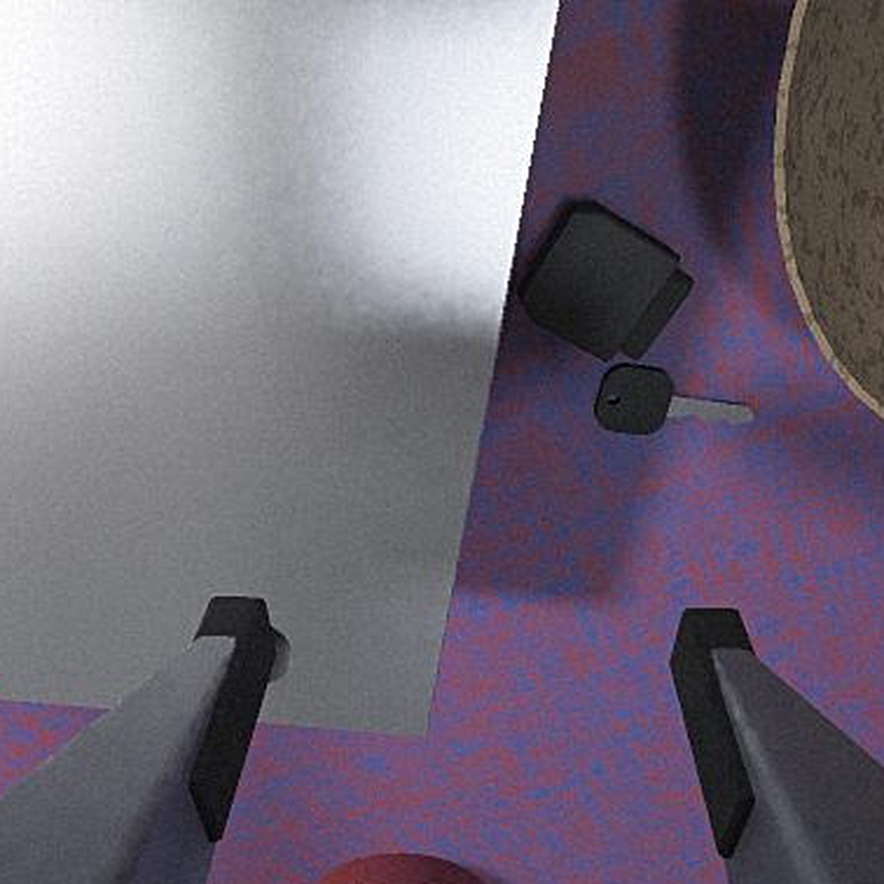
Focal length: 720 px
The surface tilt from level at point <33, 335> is 0 deg.
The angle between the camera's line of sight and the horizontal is 61 deg.
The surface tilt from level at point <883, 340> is 49 deg.
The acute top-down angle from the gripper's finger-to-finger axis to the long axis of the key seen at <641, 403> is 9 deg.
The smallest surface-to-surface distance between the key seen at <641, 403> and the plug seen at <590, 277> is 0.5 centimeters.
